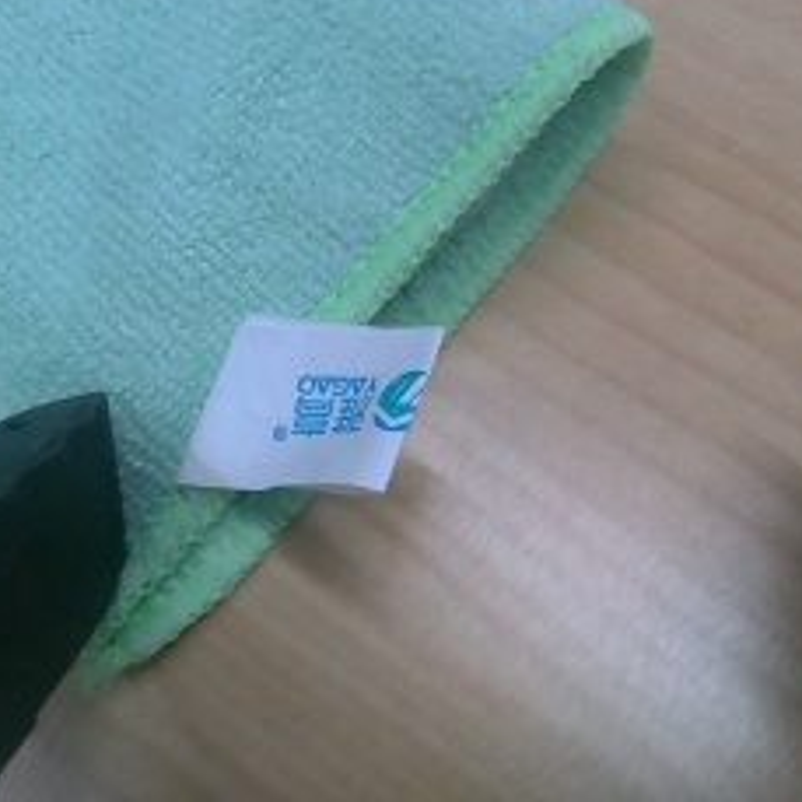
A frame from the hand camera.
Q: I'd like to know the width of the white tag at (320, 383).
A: 2.3 cm.
